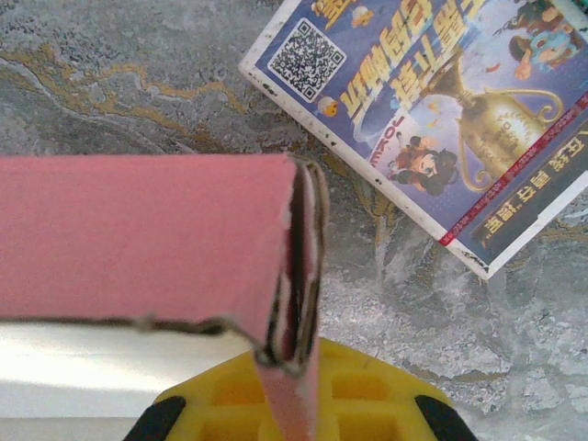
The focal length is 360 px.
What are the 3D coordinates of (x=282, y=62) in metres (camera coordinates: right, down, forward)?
(-0.003, -0.038, 0.085)

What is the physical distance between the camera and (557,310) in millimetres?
125

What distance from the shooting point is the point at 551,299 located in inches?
4.85

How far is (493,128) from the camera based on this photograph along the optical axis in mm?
88

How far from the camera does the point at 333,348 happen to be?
83 mm

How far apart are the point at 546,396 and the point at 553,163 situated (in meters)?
0.098

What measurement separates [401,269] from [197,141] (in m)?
0.078

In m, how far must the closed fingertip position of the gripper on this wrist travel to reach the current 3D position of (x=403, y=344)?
0.054

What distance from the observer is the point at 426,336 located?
0.422 feet

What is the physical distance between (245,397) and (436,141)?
2.92 inches

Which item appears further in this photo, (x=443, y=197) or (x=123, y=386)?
(x=123, y=386)

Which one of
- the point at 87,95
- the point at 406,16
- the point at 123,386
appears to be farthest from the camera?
the point at 123,386

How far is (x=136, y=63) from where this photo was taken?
0.103m

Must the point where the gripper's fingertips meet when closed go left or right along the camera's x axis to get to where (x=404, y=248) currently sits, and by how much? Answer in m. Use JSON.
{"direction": "right", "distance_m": 0.035}

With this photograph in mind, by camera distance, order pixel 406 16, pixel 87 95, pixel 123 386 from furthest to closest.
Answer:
pixel 123 386 → pixel 87 95 → pixel 406 16

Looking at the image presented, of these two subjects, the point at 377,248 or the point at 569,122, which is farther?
the point at 377,248

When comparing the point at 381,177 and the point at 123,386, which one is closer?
the point at 381,177

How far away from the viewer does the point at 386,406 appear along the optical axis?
60mm

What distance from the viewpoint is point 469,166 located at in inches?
3.58

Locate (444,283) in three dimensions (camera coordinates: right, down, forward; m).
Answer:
(0.051, 0.021, 0.122)

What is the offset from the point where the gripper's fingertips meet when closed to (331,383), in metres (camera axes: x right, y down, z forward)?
(0.006, -0.003, -0.023)

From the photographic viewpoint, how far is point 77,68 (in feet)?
0.338

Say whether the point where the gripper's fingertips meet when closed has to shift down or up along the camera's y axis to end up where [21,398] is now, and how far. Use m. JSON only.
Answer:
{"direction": "down", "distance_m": 0.033}

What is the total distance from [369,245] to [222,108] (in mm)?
63

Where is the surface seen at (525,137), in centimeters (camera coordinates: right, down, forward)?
(5.7, -2.1, 8.9)

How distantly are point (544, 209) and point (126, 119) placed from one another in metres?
0.121

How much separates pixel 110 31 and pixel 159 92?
2.0 cm
